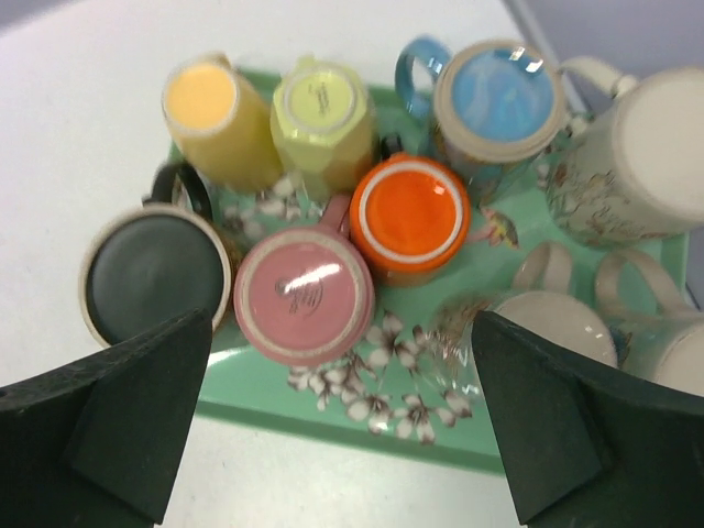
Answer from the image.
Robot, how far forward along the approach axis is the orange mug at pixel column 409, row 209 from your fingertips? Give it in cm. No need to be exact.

14 centimeters

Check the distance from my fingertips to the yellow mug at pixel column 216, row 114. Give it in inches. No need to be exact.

8 inches

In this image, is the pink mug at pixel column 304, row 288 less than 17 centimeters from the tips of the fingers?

yes

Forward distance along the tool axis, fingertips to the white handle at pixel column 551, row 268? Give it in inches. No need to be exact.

4 inches

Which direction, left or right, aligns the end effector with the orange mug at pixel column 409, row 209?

right

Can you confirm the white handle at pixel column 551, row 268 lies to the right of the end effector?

yes

